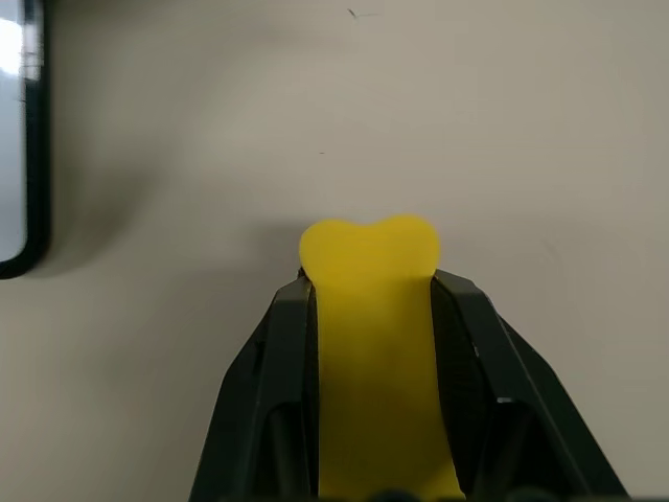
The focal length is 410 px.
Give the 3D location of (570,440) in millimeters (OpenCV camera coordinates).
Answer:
(34, 27, 58)

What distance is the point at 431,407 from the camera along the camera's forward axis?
82 mm

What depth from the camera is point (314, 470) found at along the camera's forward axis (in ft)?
0.218

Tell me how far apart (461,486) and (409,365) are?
0.077 ft

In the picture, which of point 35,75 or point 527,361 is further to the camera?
point 35,75

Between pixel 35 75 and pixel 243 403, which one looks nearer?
pixel 243 403

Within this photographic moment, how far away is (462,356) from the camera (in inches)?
2.77

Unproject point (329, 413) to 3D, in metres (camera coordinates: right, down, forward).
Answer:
(0.000, 0.033, 0.084)

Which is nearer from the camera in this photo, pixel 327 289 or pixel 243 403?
pixel 243 403

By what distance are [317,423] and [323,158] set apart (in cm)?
7.7

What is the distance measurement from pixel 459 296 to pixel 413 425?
0.089 ft

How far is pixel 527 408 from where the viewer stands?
6.1 centimetres

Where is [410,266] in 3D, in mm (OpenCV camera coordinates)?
(18, 4, 93)

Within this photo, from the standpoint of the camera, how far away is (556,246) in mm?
126

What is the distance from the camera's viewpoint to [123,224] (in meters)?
0.109

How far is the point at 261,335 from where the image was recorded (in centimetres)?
7.2

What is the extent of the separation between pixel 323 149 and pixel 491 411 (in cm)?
8.6

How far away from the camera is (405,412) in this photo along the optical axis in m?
0.082

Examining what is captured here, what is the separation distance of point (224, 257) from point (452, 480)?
0.250ft

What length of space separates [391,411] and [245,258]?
2.25 inches

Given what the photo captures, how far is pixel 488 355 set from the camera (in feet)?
0.215
